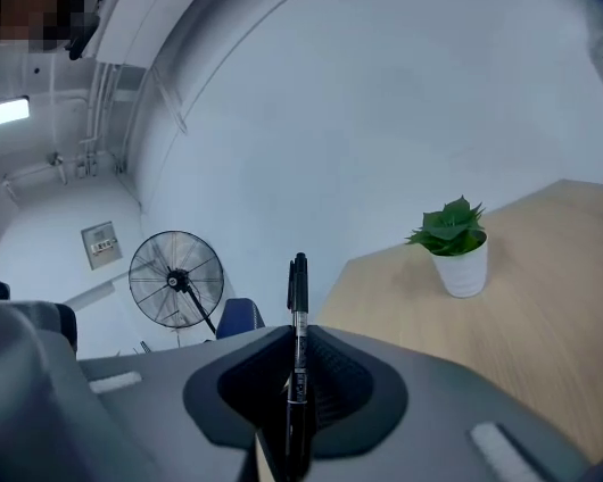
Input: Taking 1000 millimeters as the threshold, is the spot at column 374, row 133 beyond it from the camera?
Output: nope
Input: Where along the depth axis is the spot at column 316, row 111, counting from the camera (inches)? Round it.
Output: about 25 inches
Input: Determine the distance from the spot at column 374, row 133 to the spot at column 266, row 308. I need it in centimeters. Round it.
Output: about 117 centimeters
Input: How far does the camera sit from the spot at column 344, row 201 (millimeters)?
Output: about 706 millimeters
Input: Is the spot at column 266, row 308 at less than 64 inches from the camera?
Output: yep
